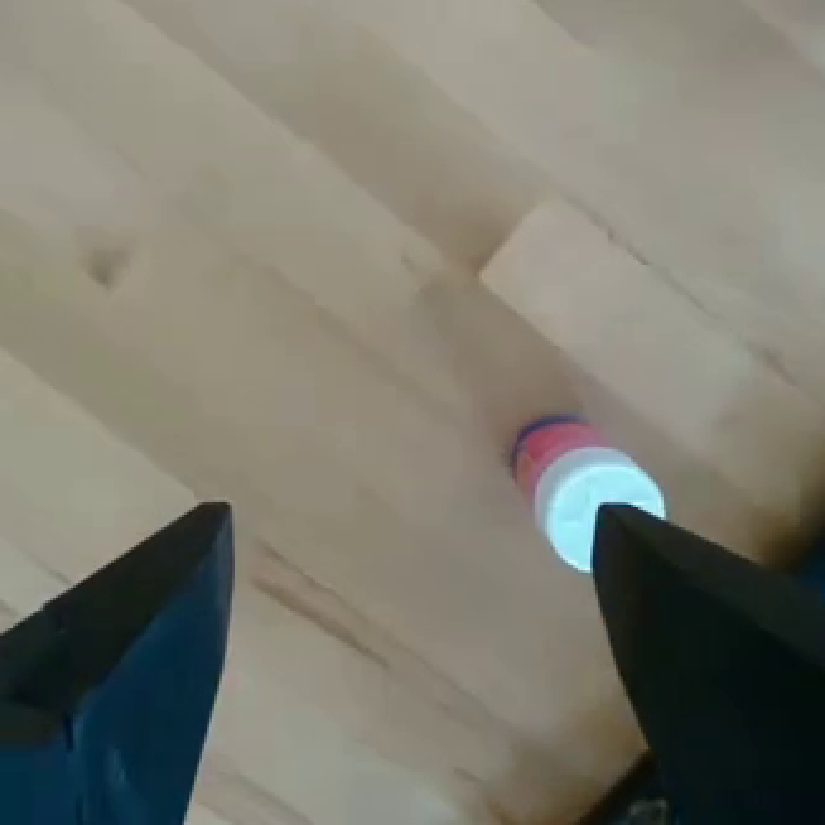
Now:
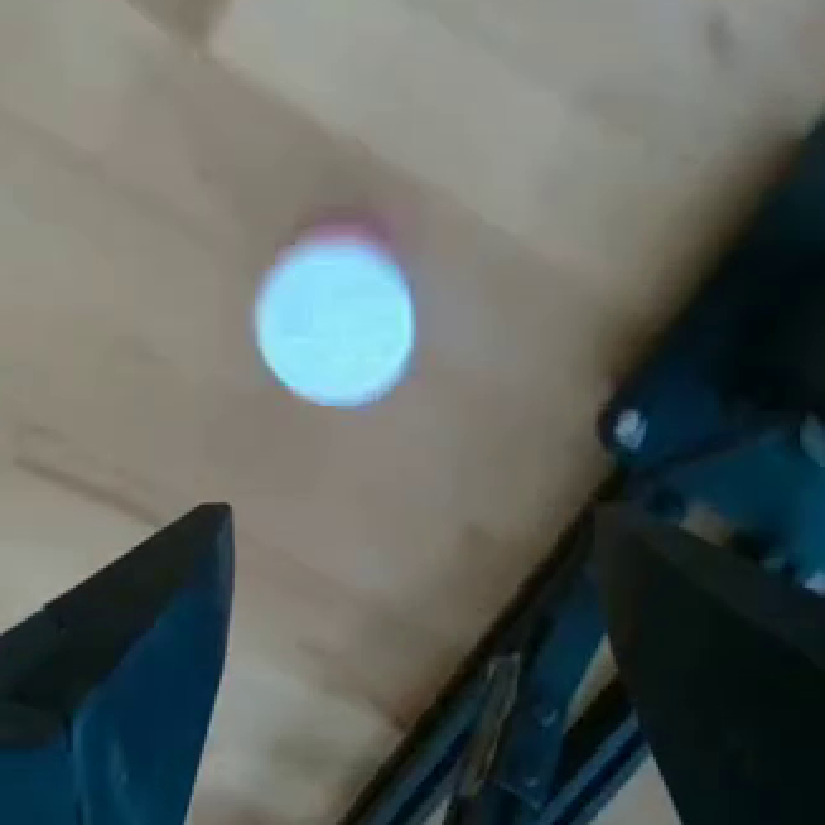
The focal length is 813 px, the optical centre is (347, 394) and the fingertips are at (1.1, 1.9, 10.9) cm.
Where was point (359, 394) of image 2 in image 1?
[571, 556]
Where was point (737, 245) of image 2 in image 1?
out of view
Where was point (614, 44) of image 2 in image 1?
[789, 318]
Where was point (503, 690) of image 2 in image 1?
out of view
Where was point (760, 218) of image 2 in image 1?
out of view
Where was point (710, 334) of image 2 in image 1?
out of view
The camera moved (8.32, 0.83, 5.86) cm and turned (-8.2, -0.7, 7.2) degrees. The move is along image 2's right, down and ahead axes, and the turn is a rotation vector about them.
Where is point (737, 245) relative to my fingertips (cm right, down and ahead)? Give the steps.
Same point in image 1: out of view, so can't triangulate
Estimated depth ≈ 23.4 cm
Right of the camera = (x - centre x) · depth / focal length = (737 - 347) · 23.4 / 813 = 11.2 cm
Down from the camera = (y - centre y) · depth / focal length = (245 - 394) · 23.4 / 813 = -4.3 cm
Offset = (right, down, depth) - fingertips = (11.2, -4.3, 23.4) - (1.1, 1.9, 10.9) = (10.1, -6.2, 12.5) cm
Between the fingers? no
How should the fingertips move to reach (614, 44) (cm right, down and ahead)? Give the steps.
Same point in image 1: (789, 318)
Lens distortion: small
Without the rotation = (789, 318) rotated by (8.2, 0.7, -7.2) degrees = (794, 139)
Shift in x = 794 - 614 = 180 px
Pixels from centre = 794 - 347 = 447 px
Depth = (focal length · move right - pixels from centre · move ahead) / shift = (813 · 8.32 - 447 · 5.86) / 180 = (6764.16 - 2619.42) / 180 = 4144.74 / 180 = 23.0 cm
Right of the camera = (x - centre x) · depth / focal length = (614 - 347) · 23.0 / 813 = 7.6 cm
Down from the camera = (y - centre y) · depth / focal length = (44 - 394) · 23.0 / 813 = -9.9 cm
Offset = (right, down, depth) - fingertips = (7.6, -9.9, 23.0) - (1.1, 1.9, 10.9) = (6.5, -11.8, 12.1) cm
Between the fingers? no
